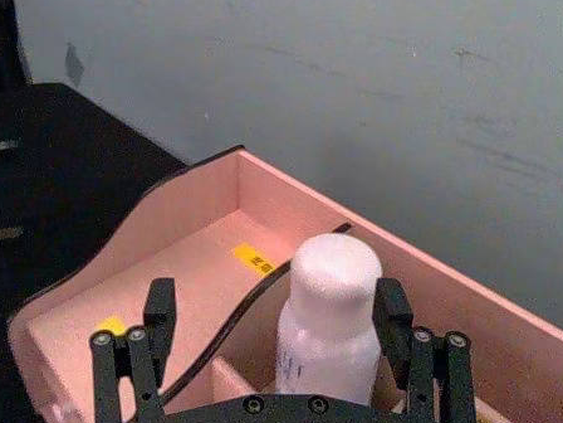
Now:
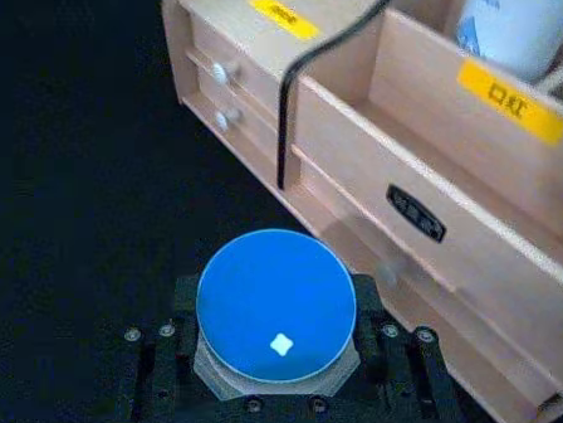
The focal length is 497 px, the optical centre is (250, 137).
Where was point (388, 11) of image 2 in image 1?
[215, 363]
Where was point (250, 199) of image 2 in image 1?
out of view
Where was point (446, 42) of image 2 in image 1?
hidden
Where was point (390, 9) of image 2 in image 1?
[216, 361]
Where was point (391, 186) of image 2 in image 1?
out of view
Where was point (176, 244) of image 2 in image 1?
out of view
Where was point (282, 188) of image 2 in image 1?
out of view
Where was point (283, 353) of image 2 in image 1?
out of view
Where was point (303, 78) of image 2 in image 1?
out of view
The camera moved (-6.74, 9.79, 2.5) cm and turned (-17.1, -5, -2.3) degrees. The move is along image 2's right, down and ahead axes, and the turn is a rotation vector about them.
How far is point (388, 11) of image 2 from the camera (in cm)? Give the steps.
In image 1: (215, 363)
Lens distortion: small
Without the rotation = (215, 363) rotated by (17.1, 5, 2.3) degrees = (254, 200)
Parallax in y = 200 − 11 = 189 px
Pixels from centre = 200 − 137 = 63 px
Depth = (focal length × move down − pixels from centre × move ahead) ÷ parallax = (497 × 9.79 − 63 × 2.5) ÷ 189 = (4865.63 − 157.5) ÷ 189 = 4708.13 ÷ 189 = 24.9 cm
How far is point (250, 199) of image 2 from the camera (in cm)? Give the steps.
In image 1: out of view, so can't triangulate
Depth ≈ 29.7 cm
